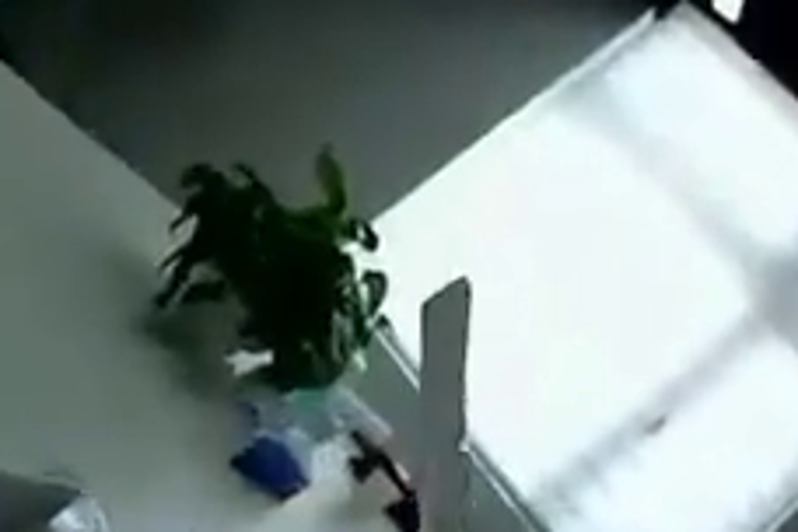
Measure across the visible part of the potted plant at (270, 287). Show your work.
Physical size ≈ 34.9 cm
Opposite edges: (256, 175), (285, 397)
Size in pixels = √((285 − 256)² + (397 − 175)²) = 224 px
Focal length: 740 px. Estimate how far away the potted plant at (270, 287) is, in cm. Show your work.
Distance = focal length × physical size / size in pixels = 740 × 34.9 / 224 = 115.3 cm
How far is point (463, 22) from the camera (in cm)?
297.2
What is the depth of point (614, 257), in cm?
260.3
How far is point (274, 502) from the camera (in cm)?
96.6
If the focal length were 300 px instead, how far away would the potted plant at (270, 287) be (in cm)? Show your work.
Distance = focal length × physical size / size in pixels = 300 × 34.9 / 224 = 46.7 cm
